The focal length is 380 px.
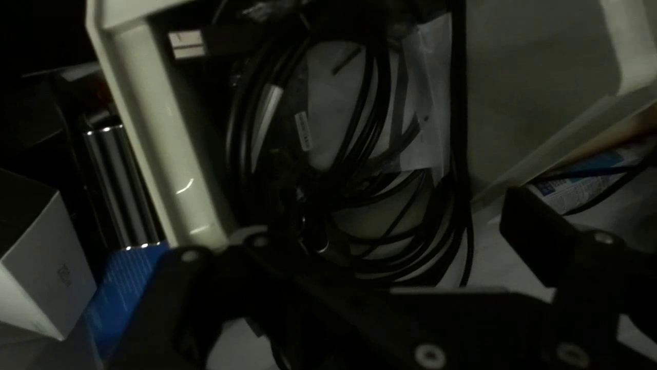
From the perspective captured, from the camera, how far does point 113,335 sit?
28.6 cm

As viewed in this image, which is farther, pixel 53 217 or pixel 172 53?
pixel 53 217

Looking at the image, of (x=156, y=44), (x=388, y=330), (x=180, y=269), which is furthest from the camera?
(x=156, y=44)

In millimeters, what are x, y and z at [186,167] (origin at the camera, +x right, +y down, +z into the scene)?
(-50, -7, 130)

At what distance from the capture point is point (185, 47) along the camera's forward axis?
13.3 cm

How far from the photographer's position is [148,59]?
125 millimetres

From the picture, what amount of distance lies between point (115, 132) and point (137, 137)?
9.2 centimetres

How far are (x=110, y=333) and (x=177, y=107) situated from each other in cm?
23.9

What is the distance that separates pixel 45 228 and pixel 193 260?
0.142 metres

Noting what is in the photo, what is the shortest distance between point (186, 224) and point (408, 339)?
92mm

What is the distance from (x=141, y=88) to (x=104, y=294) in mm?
218

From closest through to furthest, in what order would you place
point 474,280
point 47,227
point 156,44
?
point 156,44, point 47,227, point 474,280

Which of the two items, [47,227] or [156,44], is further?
[47,227]

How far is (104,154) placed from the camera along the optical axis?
200 millimetres

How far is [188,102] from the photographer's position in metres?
0.140

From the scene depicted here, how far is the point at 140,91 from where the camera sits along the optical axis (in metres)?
0.126

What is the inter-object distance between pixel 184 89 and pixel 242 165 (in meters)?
0.035

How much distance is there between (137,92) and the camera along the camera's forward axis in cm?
12.6

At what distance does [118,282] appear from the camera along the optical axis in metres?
0.279

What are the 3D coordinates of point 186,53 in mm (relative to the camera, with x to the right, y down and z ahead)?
(-51, -47, 133)

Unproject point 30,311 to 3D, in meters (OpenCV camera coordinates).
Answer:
(-0.168, 0.070, 0.211)

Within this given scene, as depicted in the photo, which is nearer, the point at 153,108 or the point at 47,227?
the point at 153,108

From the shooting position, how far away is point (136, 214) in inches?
8.31
